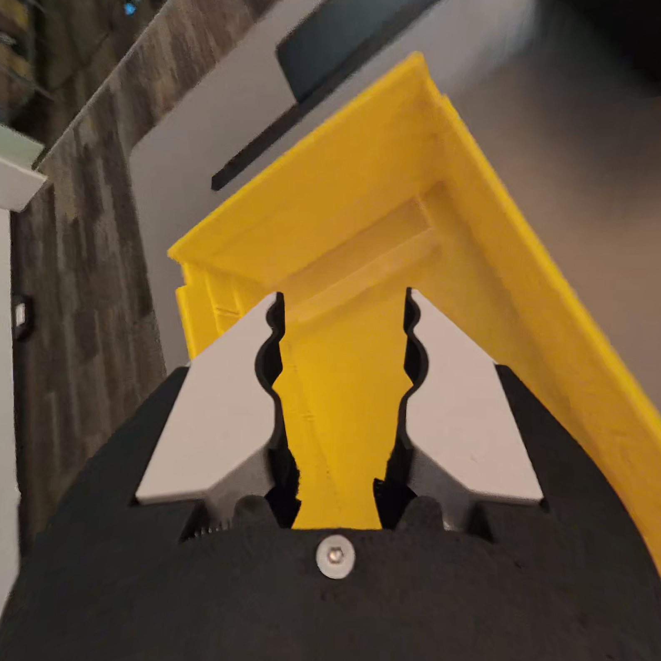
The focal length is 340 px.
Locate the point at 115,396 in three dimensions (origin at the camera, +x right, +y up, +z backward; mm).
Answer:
(-1042, -318, -1700)

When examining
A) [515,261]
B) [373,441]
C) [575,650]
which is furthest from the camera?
[373,441]

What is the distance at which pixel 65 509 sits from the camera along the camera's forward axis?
0.209 feet

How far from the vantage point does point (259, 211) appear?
0.244 metres

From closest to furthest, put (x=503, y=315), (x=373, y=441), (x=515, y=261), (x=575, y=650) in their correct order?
(x=575, y=650) < (x=515, y=261) < (x=503, y=315) < (x=373, y=441)

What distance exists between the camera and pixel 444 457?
68mm

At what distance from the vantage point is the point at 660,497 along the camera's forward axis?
0.431 ft

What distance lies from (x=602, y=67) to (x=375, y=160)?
0.558 ft

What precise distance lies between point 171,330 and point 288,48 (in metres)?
0.352

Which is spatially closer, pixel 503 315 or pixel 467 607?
pixel 467 607

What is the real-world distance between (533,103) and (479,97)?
0.138ft

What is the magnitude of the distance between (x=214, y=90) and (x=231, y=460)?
20.17 inches

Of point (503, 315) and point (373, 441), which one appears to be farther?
point (373, 441)

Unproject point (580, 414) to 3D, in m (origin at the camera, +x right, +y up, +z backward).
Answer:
(0.148, -0.050, -0.191)

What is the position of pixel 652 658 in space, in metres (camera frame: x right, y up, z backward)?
(0.042, -0.043, -0.042)

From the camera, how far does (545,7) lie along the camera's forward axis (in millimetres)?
244

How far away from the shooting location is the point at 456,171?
0.671 feet

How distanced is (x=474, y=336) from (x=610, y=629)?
206 millimetres

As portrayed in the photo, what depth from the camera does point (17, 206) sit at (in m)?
2.645

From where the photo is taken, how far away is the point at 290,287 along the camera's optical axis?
1.063 ft

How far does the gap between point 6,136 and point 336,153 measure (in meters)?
3.517

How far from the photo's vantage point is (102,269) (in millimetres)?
1944
